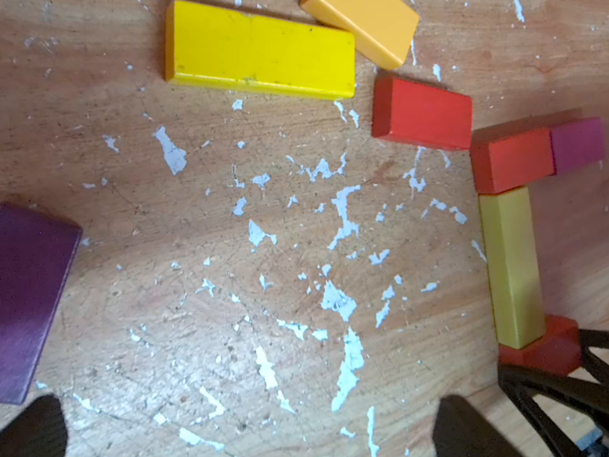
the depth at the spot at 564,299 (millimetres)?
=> It's roughly 335 millimetres from the lens.
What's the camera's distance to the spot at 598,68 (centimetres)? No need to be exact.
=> Depth: 34 centimetres.
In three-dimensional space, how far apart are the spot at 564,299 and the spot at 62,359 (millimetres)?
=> Estimated: 326 millimetres.
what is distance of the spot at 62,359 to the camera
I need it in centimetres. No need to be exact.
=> It's roughly 16 centimetres from the lens.
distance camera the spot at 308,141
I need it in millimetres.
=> The spot at 308,141 sits about 209 millimetres away.
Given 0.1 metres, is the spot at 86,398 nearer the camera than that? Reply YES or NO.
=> NO
